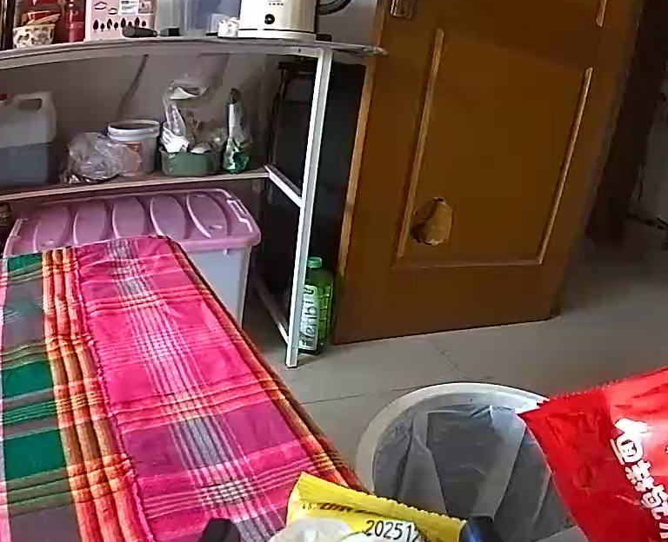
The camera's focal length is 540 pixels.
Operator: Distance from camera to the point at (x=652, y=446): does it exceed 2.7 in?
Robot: Yes.
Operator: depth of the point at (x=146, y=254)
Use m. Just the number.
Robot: 0.495
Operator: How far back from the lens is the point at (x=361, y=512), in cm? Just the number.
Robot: 10.4
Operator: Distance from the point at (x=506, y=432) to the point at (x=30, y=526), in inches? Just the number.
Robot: 14.8
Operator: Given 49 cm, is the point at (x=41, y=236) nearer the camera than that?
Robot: No.
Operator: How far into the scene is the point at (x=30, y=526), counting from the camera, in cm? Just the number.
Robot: 20.3
